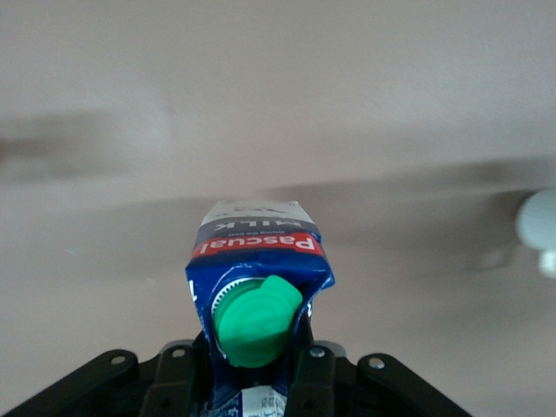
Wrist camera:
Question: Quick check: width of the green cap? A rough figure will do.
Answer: Something like 28 millimetres.

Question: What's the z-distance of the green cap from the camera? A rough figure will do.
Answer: It's 121 millimetres away.

